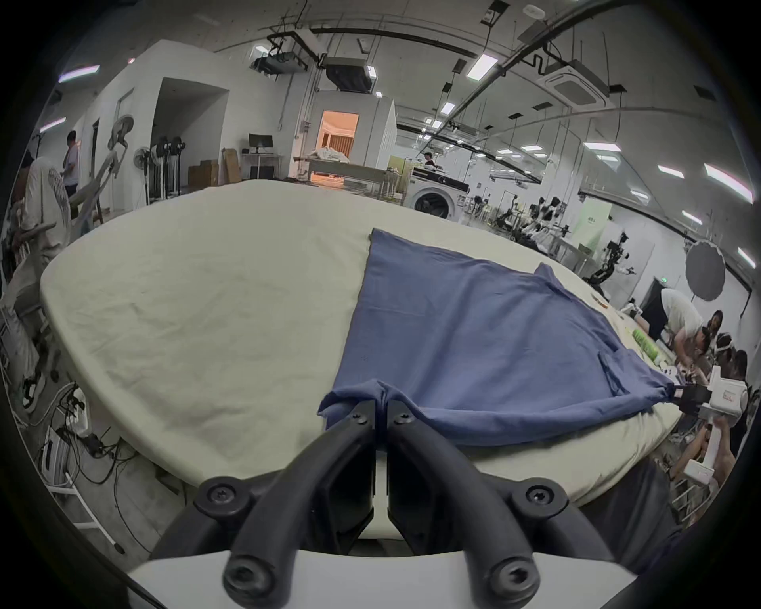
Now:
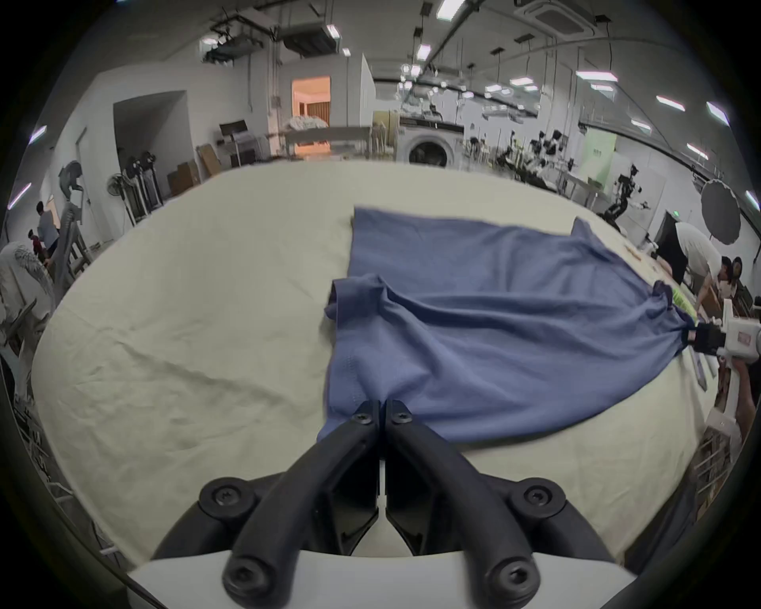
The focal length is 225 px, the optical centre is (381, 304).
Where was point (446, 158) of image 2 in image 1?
[448, 212]
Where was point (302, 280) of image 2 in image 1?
[337, 258]
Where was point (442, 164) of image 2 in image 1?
[443, 216]
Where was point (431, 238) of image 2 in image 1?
[423, 256]
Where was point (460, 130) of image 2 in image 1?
[465, 188]
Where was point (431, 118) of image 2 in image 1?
[441, 173]
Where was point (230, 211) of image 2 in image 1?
[273, 209]
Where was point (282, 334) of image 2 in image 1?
[325, 279]
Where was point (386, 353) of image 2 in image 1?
[389, 297]
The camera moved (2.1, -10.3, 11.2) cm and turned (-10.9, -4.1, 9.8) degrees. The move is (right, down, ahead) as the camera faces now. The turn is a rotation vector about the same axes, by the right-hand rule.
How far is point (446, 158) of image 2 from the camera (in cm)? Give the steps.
In image 1: (448, 212)
Lens distortion: too large to triangulate
Estimated depth ≈ 172.6 cm
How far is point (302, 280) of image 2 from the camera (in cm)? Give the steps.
In image 1: (337, 258)
Lens distortion: small
With the camera's turn undone = (337, 258) rotated by (10.9, 4.1, -9.8) degrees = (340, 220)
Shift in y = 220 − 280 = -60 px
Pixels from centre = 220 − 304 = -84 px
Depth = (focal length × move down − pixels from centre × move ahead) ÷ shift = (225 × (-10.3) − (-84) × 11.2) ÷ (-60) = (-2317.5 − (-940.8)) ÷ (-60) = -1376.7 ÷ (-60) = 22.9 cm
